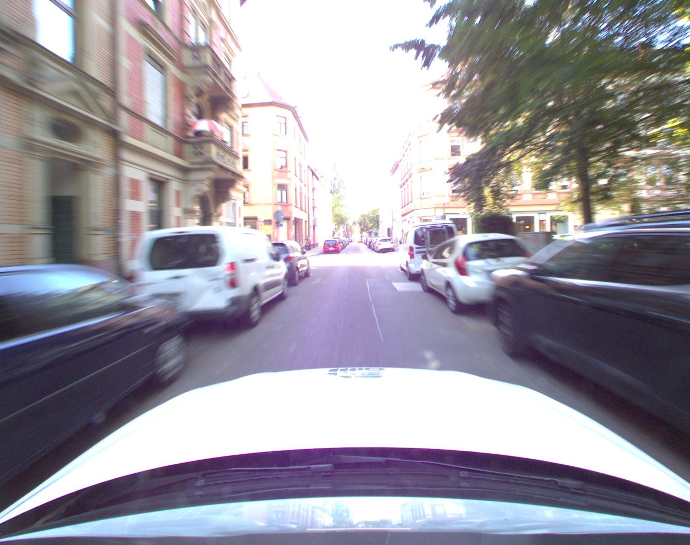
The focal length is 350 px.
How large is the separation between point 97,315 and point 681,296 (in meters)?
4.35

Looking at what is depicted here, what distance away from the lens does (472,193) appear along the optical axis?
12357 mm

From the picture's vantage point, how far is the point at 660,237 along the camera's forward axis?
2.48 meters

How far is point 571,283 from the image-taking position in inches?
128

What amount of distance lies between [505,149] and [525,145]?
136 cm

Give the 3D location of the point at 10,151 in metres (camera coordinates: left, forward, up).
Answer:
(6.12, 6.29, 2.21)

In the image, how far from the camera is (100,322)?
288cm

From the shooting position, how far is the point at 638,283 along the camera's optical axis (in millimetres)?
2512

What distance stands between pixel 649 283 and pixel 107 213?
10517 mm

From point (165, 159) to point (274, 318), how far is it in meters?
7.68

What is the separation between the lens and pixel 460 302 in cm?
687

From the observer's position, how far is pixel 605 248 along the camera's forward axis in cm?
288

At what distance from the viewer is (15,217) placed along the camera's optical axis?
6454mm

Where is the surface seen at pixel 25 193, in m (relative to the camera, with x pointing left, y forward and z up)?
(6.07, 6.61, 1.51)

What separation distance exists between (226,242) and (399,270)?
35.0 ft

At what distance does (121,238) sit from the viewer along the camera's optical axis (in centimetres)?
918

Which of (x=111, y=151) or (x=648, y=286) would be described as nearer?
(x=648, y=286)

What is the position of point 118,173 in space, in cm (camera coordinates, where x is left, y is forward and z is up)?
(598, 906, 259)

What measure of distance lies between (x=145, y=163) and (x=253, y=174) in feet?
76.9

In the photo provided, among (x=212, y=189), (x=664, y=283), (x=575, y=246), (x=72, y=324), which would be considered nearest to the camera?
(x=664, y=283)

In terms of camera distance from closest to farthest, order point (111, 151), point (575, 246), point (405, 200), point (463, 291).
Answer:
1. point (575, 246)
2. point (463, 291)
3. point (111, 151)
4. point (405, 200)

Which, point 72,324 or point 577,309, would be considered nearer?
point 72,324

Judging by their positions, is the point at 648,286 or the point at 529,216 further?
the point at 529,216
